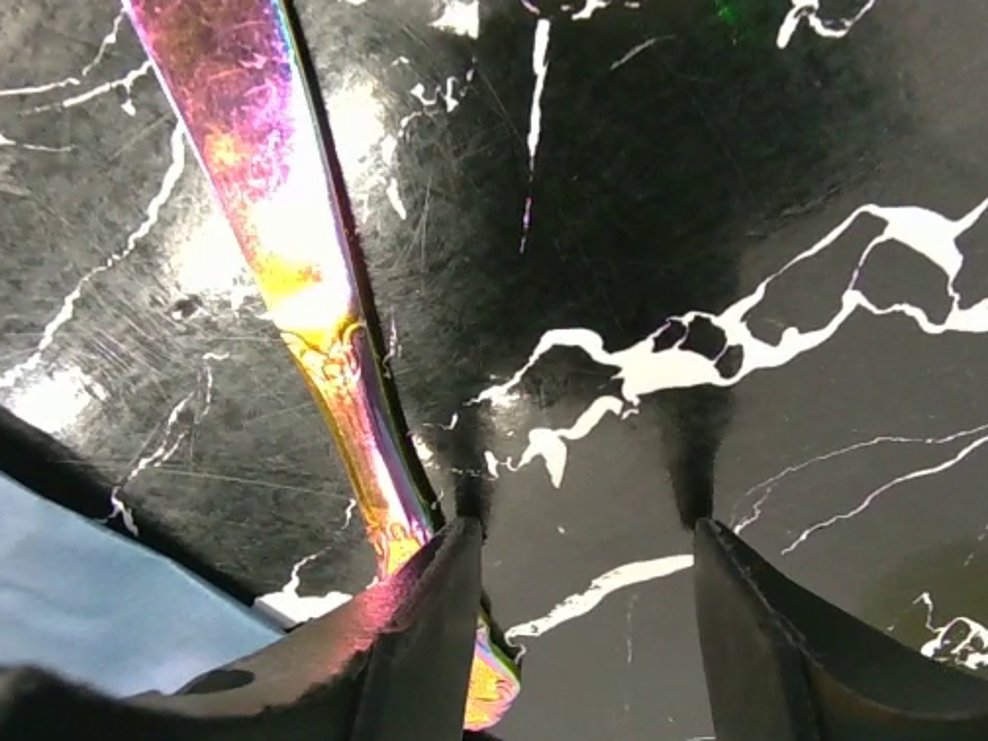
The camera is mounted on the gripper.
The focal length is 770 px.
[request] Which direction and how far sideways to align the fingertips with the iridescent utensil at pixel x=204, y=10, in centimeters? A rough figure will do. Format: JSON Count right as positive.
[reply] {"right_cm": -5}
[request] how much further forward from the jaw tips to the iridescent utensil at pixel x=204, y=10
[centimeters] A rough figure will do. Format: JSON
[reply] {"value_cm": 2}
